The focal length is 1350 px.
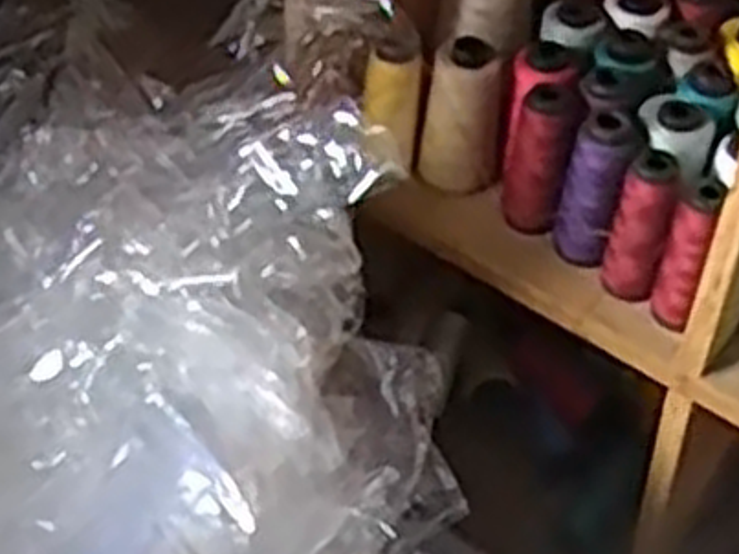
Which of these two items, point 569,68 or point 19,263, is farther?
point 569,68

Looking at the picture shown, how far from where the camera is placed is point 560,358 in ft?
3.879

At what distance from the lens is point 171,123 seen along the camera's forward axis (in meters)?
0.849

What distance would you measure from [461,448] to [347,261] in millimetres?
421

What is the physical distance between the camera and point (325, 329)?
868mm

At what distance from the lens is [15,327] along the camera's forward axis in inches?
31.19

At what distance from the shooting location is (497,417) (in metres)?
1.215

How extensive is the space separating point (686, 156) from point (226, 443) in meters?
0.358

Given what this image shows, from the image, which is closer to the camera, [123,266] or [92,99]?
[123,266]

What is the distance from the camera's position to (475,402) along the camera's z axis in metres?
1.230

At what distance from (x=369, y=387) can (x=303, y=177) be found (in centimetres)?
14.3

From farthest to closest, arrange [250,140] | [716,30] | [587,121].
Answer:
[716,30]
[587,121]
[250,140]

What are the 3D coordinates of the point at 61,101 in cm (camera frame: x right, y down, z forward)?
(-20.7, -11.8, 91.7)

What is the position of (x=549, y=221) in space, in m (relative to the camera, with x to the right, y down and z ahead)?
(0.128, -0.040, 0.955)

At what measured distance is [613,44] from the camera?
37.95 inches

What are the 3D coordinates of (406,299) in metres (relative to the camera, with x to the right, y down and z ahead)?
(0.034, 0.021, 1.256)

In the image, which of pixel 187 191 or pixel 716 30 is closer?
pixel 187 191

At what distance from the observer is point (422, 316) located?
124.8cm

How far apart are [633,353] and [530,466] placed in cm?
27.1

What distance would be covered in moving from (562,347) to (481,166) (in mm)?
262

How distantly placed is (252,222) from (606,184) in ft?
0.822

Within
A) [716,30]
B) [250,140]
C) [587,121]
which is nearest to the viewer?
[250,140]

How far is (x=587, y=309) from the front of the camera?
3.113 feet
